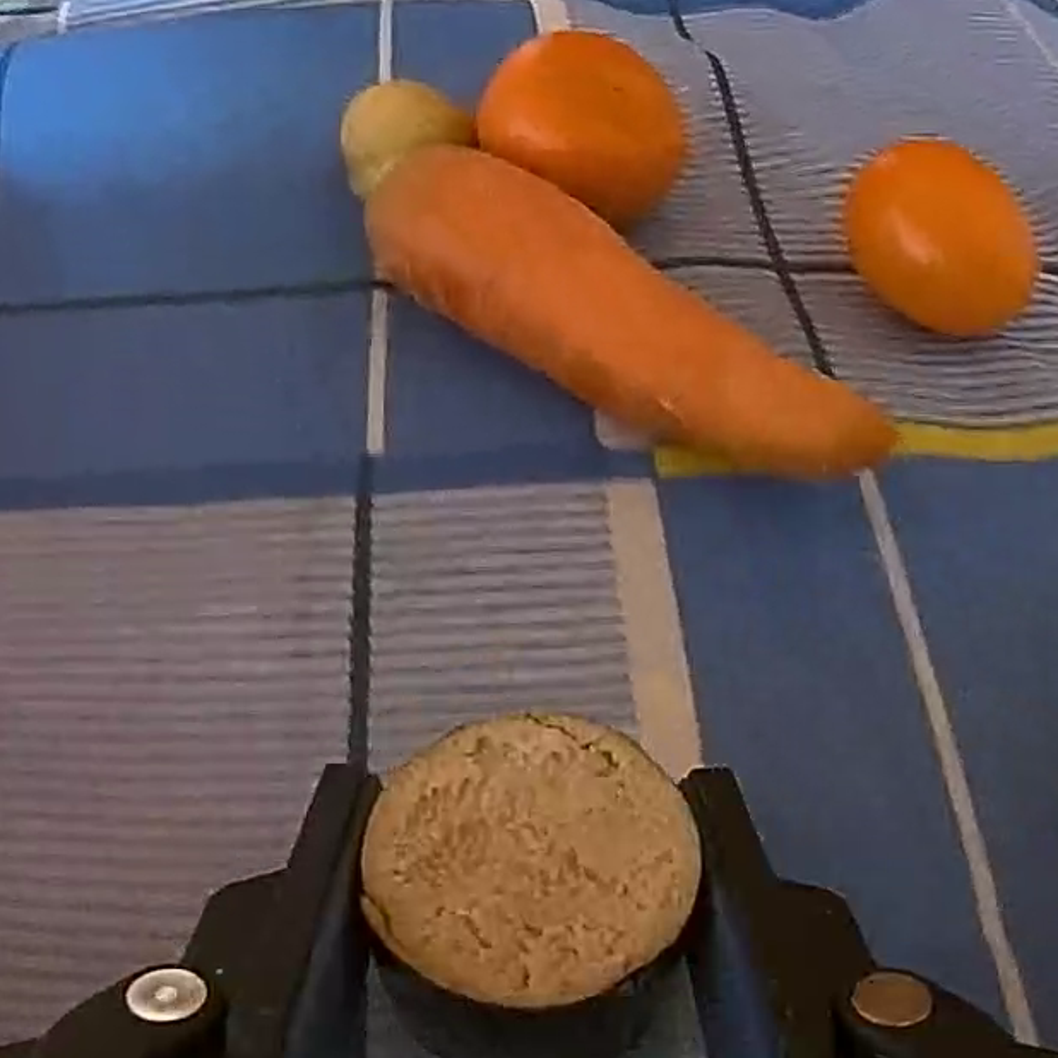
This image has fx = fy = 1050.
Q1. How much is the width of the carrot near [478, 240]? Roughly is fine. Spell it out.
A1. Twenty-four millimetres.

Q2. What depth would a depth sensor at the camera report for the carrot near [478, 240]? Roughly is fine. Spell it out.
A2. One hundred sixty-nine millimetres.

